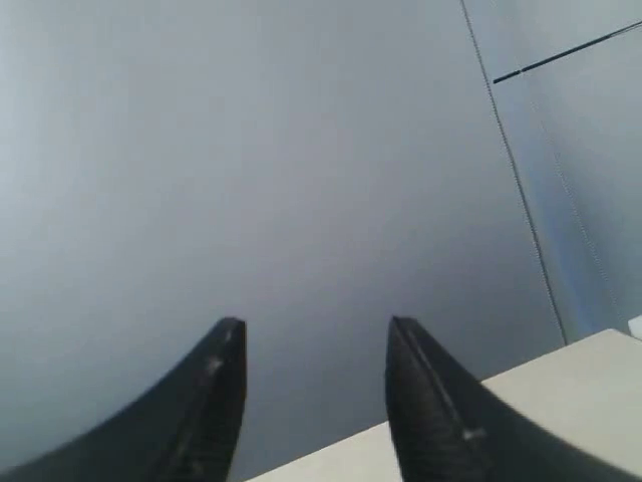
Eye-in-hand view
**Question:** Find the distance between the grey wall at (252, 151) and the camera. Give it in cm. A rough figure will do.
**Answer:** 73

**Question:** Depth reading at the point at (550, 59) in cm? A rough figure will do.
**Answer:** 77

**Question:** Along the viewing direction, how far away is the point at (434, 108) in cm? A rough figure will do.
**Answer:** 76

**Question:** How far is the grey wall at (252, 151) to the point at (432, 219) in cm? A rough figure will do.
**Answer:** 30

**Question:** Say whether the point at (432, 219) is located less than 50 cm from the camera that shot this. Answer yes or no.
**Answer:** No.

